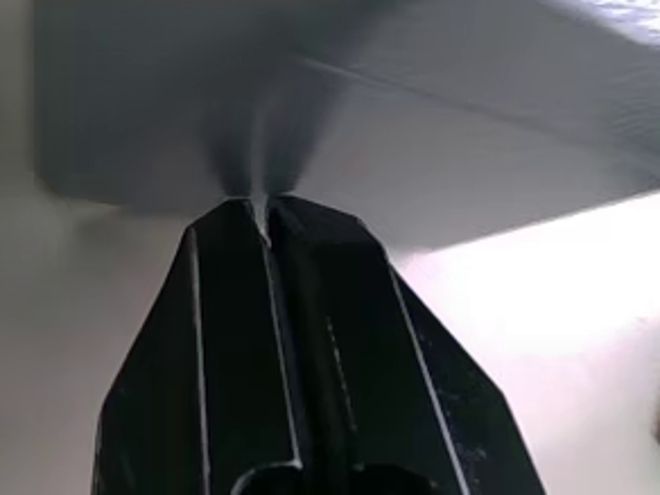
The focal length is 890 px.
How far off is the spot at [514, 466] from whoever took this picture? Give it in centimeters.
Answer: Roughly 6.6 centimeters.
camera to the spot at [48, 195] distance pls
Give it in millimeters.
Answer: Somewhere near 96 millimeters.
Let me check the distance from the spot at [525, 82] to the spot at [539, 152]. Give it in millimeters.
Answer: About 18 millimeters.
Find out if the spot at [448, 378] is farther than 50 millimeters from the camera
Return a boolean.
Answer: True
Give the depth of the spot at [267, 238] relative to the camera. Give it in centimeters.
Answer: 9.7 centimeters, roughly.
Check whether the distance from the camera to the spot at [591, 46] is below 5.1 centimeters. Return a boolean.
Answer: False
